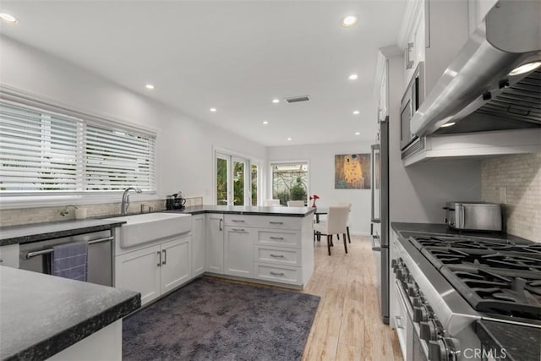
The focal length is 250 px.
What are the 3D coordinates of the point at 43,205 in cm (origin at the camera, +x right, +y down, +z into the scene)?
(-202, 23, 224)

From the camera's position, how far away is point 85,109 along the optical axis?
8.57ft

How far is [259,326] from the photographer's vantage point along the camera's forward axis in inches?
85.1

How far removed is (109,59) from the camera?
2.41 metres

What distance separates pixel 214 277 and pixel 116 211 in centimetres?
146

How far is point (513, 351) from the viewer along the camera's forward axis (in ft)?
1.65

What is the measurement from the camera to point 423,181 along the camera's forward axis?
2.19 meters

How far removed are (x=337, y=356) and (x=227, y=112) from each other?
348cm

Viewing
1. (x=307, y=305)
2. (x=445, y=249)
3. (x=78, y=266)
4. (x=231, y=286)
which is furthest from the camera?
(x=231, y=286)

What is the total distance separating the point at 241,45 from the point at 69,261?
216cm

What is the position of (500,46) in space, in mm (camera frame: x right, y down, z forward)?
(582, -341, 637)

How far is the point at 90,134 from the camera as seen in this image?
8.94 feet

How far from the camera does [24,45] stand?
2.17 m

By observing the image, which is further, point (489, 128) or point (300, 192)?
point (300, 192)

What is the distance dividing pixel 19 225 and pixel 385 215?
3.12 m

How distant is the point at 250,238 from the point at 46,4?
271 cm

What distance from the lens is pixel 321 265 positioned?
12.8ft

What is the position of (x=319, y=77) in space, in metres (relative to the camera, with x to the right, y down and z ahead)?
(0.54, -1.15, 2.79)

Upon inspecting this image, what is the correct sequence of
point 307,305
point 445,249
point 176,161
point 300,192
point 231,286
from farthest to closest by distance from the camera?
1. point 300,192
2. point 176,161
3. point 231,286
4. point 307,305
5. point 445,249

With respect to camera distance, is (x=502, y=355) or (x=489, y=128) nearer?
(x=502, y=355)

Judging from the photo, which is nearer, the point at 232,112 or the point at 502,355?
the point at 502,355

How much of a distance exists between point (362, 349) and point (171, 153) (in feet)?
10.9

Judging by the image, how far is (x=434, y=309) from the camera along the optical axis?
0.78m
